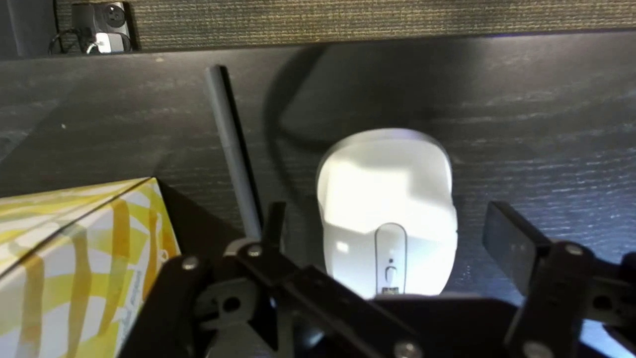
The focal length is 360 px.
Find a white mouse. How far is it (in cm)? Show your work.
Location: (390, 199)
Endpoints: (321, 220), (454, 206)
Size in pixels = sqrt((454 - 321)^2 + (220 - 206)^2) = 134 px
Physical size: about 5.7 cm
Distance from the camera = focal length * physical size / size in pixels = 360 * 5.7 / 134 = 15.3 cm
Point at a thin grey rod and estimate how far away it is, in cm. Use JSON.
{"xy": [233, 149], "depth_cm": 17.2}
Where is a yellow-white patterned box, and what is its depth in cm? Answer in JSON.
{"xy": [79, 278], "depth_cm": 12.5}
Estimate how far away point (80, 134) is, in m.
0.178
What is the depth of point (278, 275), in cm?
9.9
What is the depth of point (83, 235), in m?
0.131
